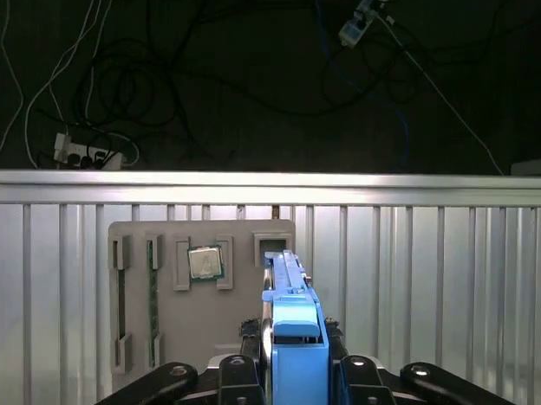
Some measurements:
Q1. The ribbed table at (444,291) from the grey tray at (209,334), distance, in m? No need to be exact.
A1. Around 0.28 m, point to point.

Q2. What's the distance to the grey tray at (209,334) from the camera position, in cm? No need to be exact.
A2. Maybe 38 cm.

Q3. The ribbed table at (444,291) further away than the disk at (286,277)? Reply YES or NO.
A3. YES

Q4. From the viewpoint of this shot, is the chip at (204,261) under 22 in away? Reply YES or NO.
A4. YES

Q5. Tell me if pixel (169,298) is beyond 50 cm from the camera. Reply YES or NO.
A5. NO

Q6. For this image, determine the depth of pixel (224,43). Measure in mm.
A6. About 1177 mm from the camera.

